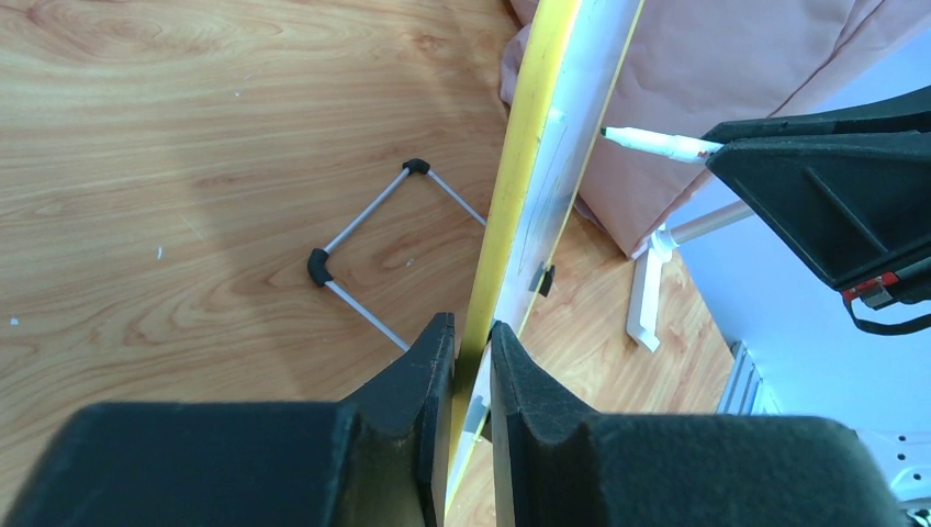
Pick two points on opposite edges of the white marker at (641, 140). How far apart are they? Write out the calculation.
Actual size: about 4.4 cm
Edge pixels: (602, 132), (711, 154)
Size in pixels = sqrt((711 - 602)^2 + (154 - 132)^2) = 111 px
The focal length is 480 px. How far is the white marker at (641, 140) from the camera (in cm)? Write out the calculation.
Distance from the camera = focal length * actual size / size in pixels = 480 * 4.4 / 111 = 19.0 cm
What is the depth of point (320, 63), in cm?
37.0
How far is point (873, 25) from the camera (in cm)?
31.4
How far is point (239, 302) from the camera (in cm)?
26.4
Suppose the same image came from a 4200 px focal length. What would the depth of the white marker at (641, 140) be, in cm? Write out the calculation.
Distance from the camera = focal length * actual size / size in pixels = 4200 * 4.4 / 111 = 166.5 cm
